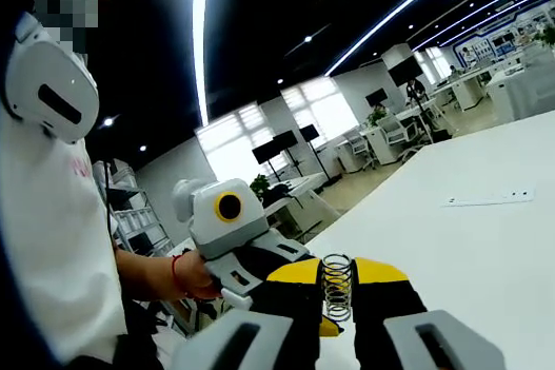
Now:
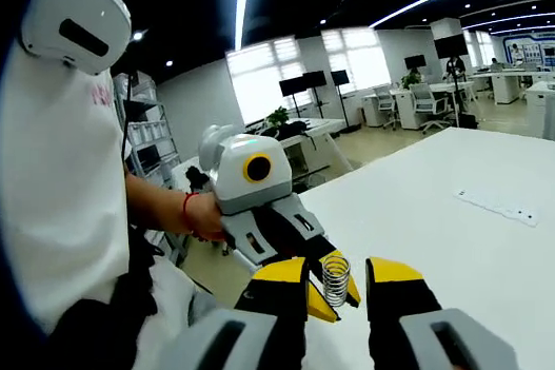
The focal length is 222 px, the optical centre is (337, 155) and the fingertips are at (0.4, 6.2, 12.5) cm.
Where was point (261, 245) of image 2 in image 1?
[246, 278]
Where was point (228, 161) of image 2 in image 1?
[199, 205]
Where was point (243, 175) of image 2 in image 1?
[217, 215]
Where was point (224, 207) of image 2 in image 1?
[206, 251]
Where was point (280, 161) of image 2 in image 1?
[249, 198]
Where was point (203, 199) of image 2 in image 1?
[189, 256]
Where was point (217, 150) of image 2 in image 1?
[190, 199]
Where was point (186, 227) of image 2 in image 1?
[179, 289]
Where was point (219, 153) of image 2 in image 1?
[192, 201]
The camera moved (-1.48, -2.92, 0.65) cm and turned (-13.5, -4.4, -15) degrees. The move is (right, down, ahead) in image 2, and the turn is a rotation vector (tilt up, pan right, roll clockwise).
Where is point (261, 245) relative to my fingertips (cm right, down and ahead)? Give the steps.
Match in image 1: (246, 278)
Lens distortion: too large to triangulate
Depth by eye ≈ 16.4 cm
Right of the camera ≈ -6.2 cm
Down from the camera ≈ 7.3 cm
Offset = (right, down, depth) − fingertips = (-6.2, 7.3, 16.4) − (0.4, 6.2, 12.5) = (-6.6, 1.1, 3.9) cm
Would closing now pinch that exact spot? no
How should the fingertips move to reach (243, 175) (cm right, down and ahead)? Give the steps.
Match in image 1: (217, 215)
Lens distortion: too large to triangulate
Depth by eye ≈ 18.5 cm
Right of the camera ≈ -8.4 cm
Down from the camera ≈ 1.7 cm
Offset = (right, down, depth) − fingertips = (-8.4, 1.7, 18.5) − (0.4, 6.2, 12.5) = (-8.8, -4.5, 6.0) cm
Would closing now pinch that exact spot? no
